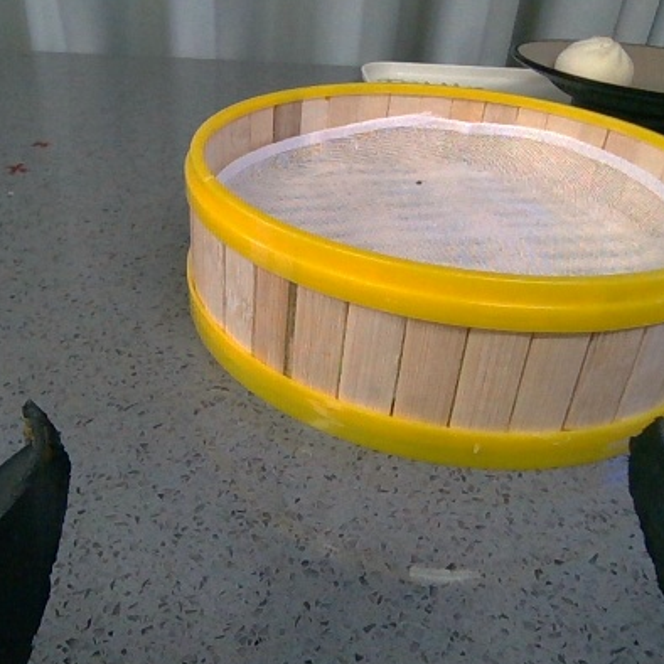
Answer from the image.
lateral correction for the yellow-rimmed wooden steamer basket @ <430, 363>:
right
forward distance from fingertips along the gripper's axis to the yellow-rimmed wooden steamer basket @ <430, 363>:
8 centimetres
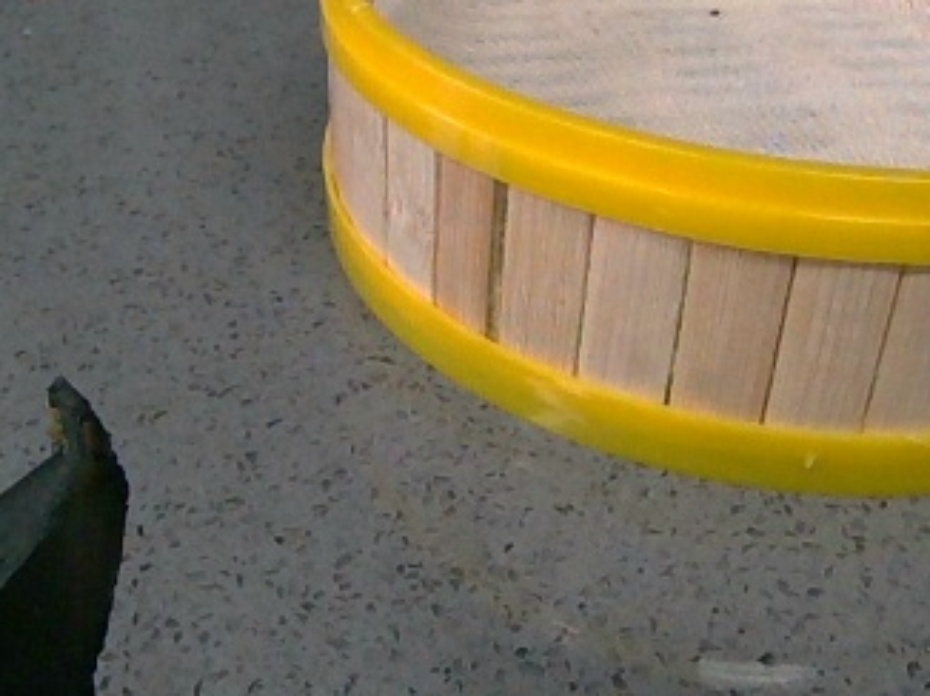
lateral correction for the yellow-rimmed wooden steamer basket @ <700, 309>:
right
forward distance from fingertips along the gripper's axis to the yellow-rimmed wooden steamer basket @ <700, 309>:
9 centimetres
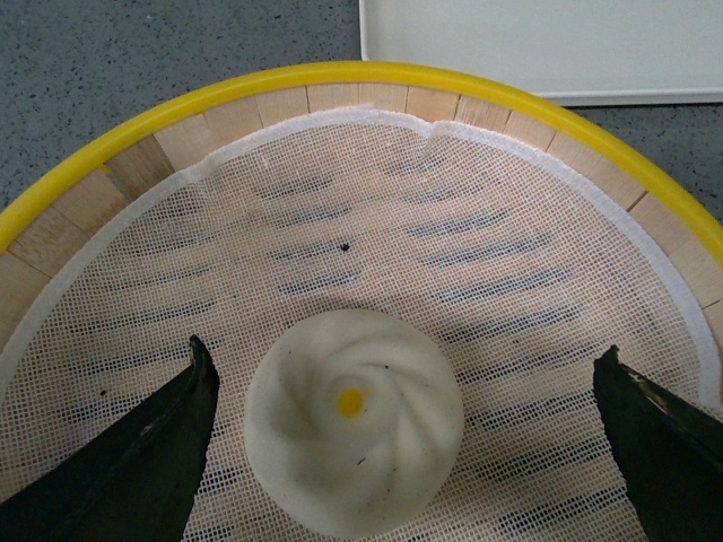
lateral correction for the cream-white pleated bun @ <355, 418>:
left
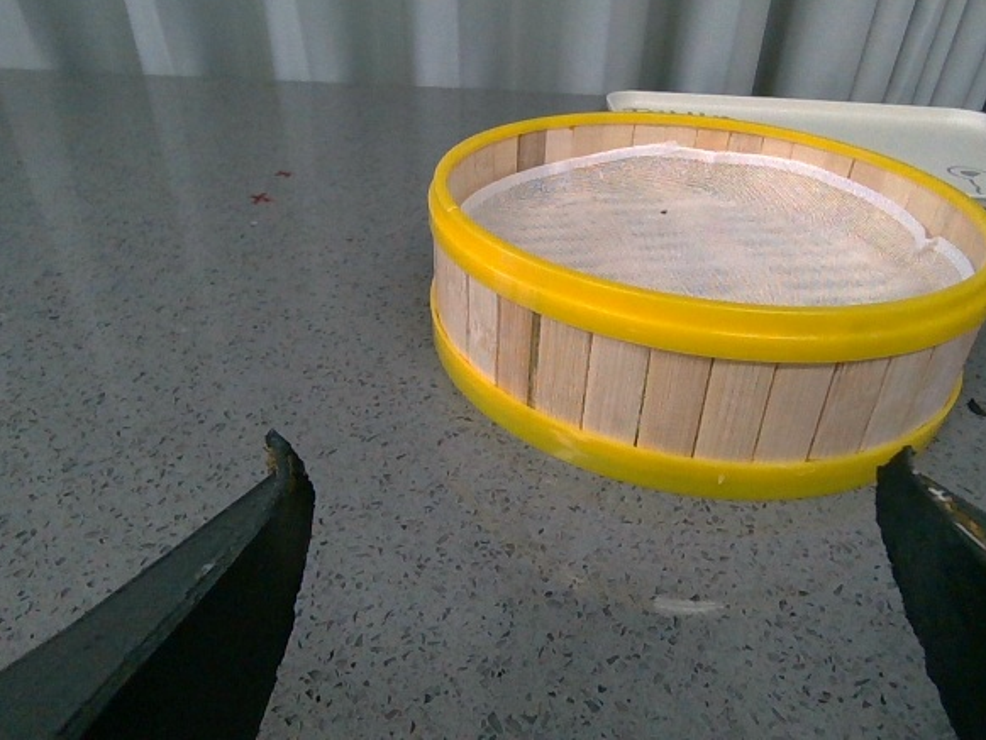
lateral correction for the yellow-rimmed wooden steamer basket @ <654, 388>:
right
